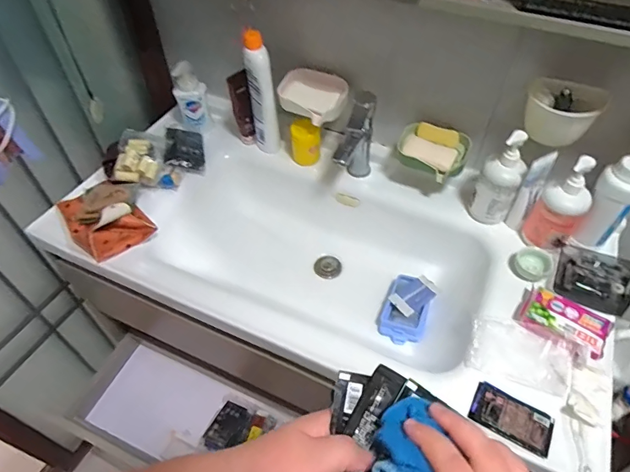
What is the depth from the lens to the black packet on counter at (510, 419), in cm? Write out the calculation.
Edges: (472, 399), (551, 440)
Real span across the view ≈ 12.1 cm
Apparent span = √((551 - 472)² + (440 - 399)²) = 89 px
Focal length ≈ 430 px
Distance = focal length · real span / apparent span = 430 · 12.1 / 89 = 58.5 cm
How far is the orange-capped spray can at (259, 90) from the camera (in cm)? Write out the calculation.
Edges: (251, 28), (270, 153)
Real span across the view ≈ 25.9 cm
Apparent span = √((270 - 251)² + (153 - 28)²) = 126 px
Distance = focal length · real span / apparent span = 430 · 25.9 / 126 = 88.4 cm
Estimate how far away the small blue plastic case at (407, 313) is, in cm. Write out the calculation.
Edges: (423, 275), (396, 344)
Real span across the view ≈ 14.3 cm
Apparent span = √((423 - 396)² + (344 - 275)²) = 74 px
Distance = focal length · real span / apparent span = 430 · 14.3 / 74 = 83.1 cm
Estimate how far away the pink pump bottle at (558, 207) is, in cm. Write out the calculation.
Edges: (594, 158), (535, 246)
Real span across the view ≈ 17.5 cm
Apparent span = √((594 - 535)² + (246 - 158)²) = 106 px
Distance = focal length · real span / apparent span = 430 · 17.5 / 106 = 71.0 cm
